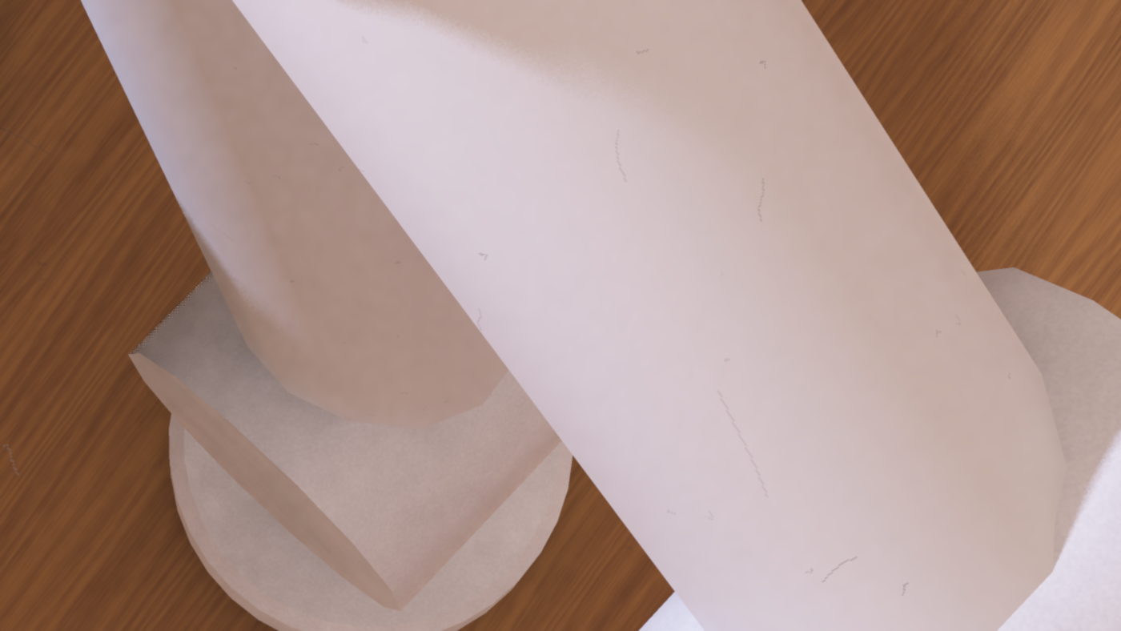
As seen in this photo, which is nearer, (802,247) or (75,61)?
(802,247)

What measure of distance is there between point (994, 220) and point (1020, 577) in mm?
500

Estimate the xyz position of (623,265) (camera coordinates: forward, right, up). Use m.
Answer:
(0.449, 0.008, 0.007)

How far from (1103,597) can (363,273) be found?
0.625 feet

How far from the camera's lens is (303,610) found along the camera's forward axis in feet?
2.97

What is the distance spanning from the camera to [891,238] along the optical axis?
468 millimetres

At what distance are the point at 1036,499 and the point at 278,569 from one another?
1.454 feet

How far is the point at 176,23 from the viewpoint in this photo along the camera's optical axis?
52.8cm

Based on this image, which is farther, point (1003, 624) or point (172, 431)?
point (172, 431)

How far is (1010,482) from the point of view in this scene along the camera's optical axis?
0.48m

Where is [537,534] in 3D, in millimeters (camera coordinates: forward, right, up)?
(915, -6, -59)

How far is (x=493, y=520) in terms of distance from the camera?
91.3 centimetres

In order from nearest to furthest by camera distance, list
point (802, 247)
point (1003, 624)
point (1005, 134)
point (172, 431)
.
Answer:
point (802, 247) → point (1003, 624) → point (172, 431) → point (1005, 134)

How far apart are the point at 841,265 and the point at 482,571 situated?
0.46m

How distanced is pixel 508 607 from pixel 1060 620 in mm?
466

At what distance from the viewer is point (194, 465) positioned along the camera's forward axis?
908mm

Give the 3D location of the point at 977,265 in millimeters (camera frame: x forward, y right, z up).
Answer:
(976, 119, 14)

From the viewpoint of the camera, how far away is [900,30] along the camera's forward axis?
0.99 m

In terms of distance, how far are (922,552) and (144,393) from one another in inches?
19.55

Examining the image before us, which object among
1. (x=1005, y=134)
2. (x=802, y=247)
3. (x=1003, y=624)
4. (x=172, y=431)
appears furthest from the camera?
(x=1005, y=134)

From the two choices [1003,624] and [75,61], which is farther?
[75,61]

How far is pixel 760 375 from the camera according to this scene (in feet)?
1.51

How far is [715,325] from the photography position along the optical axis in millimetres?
455
